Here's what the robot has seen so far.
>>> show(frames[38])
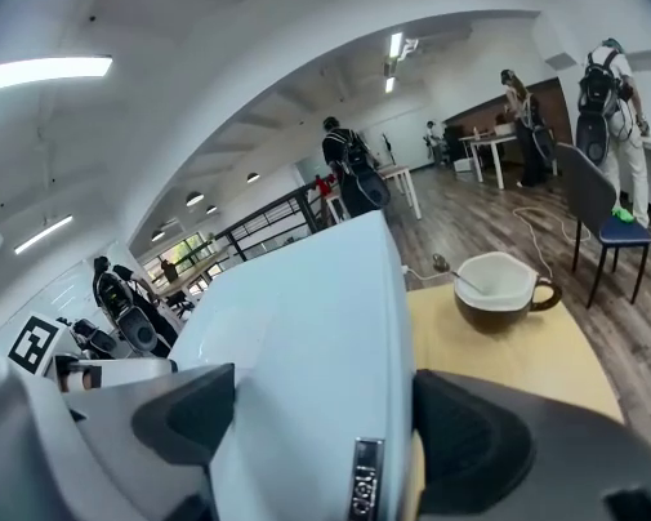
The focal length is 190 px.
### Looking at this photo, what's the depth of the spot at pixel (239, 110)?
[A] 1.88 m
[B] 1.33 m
A

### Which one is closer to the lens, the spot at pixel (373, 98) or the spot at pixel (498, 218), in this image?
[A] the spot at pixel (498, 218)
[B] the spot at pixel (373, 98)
A

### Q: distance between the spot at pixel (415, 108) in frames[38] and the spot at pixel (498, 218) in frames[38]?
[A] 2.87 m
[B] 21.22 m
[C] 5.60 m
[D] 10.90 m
C

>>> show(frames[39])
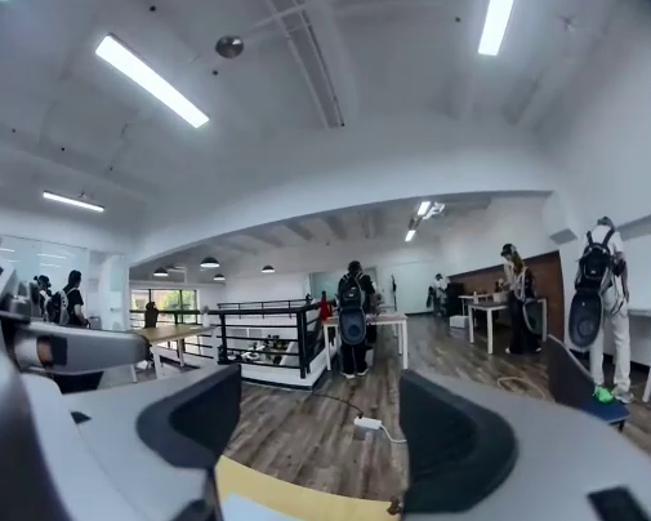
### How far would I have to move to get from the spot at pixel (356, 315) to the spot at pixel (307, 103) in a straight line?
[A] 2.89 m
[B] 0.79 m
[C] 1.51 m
A

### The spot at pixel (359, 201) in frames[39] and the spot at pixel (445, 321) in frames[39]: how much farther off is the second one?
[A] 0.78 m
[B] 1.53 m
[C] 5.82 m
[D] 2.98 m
D

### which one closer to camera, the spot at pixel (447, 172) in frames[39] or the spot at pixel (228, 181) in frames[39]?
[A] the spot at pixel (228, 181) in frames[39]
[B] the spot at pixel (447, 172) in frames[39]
B

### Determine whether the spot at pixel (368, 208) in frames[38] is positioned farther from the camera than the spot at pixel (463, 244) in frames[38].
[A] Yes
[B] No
A

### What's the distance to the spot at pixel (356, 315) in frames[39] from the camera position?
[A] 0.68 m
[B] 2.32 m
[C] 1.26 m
B

